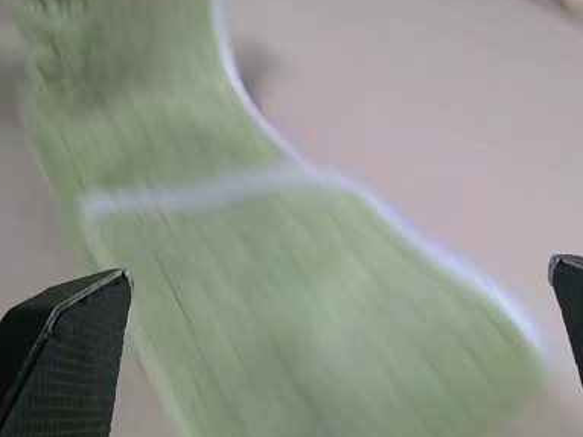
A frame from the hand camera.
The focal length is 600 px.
Taking 0.09 m as the threshold, is the point at <291, 338> beyond it from the camera?
A) No
B) Yes
B
Report the point-to-point distance between the point at <38, 331> and the point at <291, 338>.
A) 0.017 m
B) 0.036 m
C) 0.154 m
D) 0.074 m
C
How far does the point at <38, 331> lie from the point of view of this shot?
A) 0.070 m
B) 0.041 m
C) 0.118 m
A
Please compute the straight-line distance between the point at <95, 370> and the point at <148, 363>.
A) 0.132 m
B) 0.062 m
A
Which has more distance from the camera: the point at <38, 64> or the point at <95, 370>?
A) the point at <38, 64>
B) the point at <95, 370>
A
